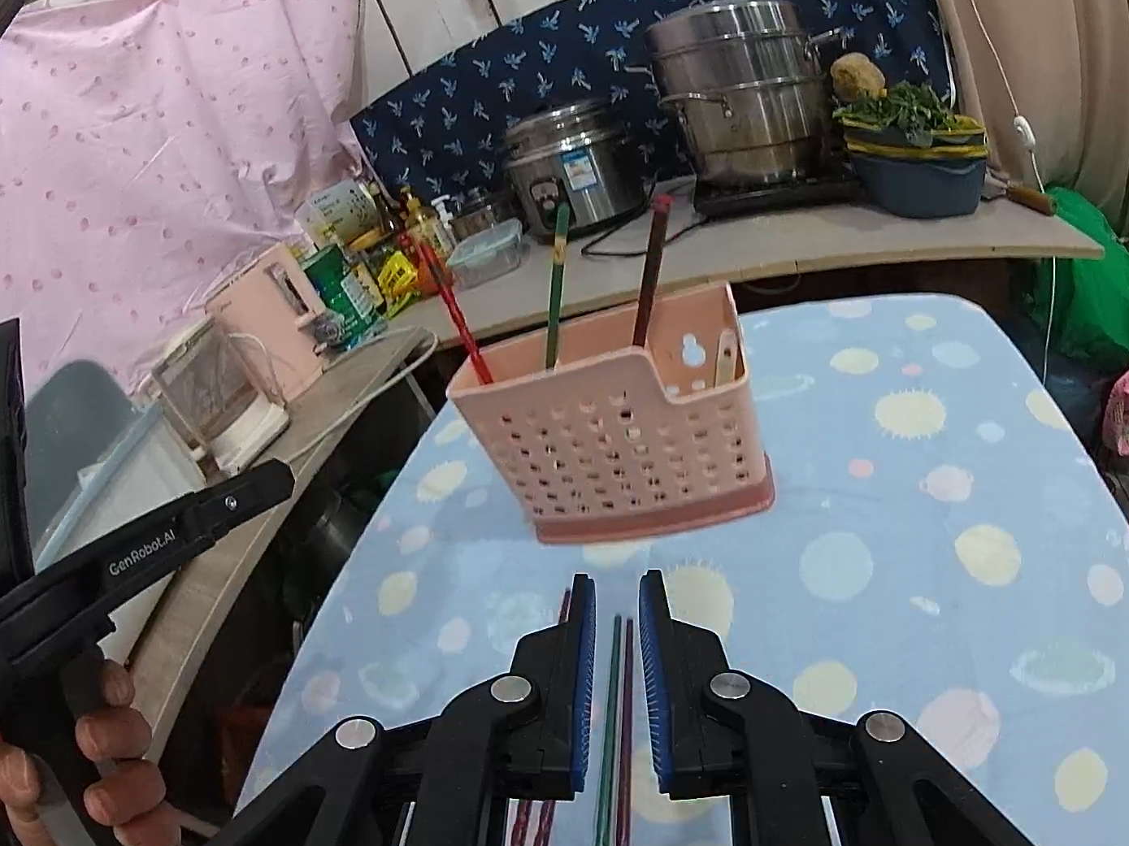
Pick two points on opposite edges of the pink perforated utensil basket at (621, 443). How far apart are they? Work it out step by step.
Real size ≈ 16.0 cm
Opposite edges: (583, 317), (633, 538)
Size in the image = √((633 - 583)² + (538 - 317)²) = 227 px
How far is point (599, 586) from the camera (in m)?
0.34
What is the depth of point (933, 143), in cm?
46.3
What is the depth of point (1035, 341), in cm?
64.9
